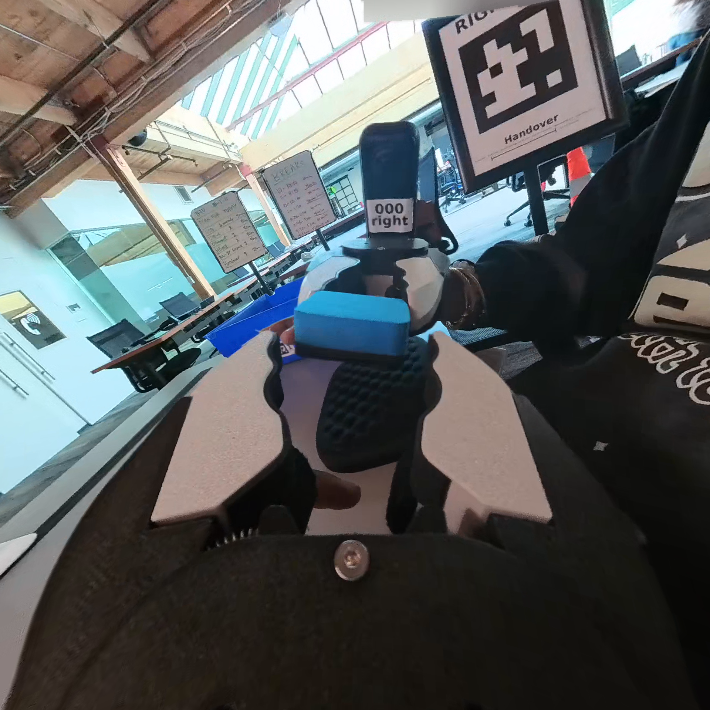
shallower of the spot at [595, 145] and the spot at [258, 497]: the spot at [258, 497]
Distance (the spot at [44, 511], the spot at [38, 291]): 5.71m
camera-to-spot at [38, 291] distance: 4.28m
farther from camera (the spot at [29, 77] vs the spot at [586, 259]): the spot at [29, 77]
distance from camera to the spot at [40, 408]: 3.81m
the spot at [586, 259] distance from the spot at [40, 408]: 5.57m
the spot at [44, 511] distance to camera: 0.45m
